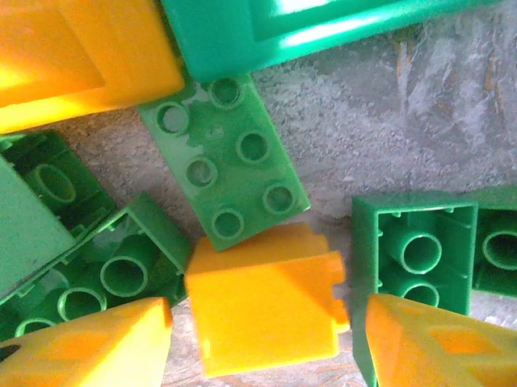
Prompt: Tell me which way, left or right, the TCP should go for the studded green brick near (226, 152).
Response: left

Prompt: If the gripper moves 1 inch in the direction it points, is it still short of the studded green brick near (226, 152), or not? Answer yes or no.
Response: no

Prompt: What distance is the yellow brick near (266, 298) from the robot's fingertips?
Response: 1.1 centimeters

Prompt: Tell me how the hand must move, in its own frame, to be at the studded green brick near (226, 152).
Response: left by 1.1 centimeters, up by 4.4 centimeters and forward by 1.5 centimeters

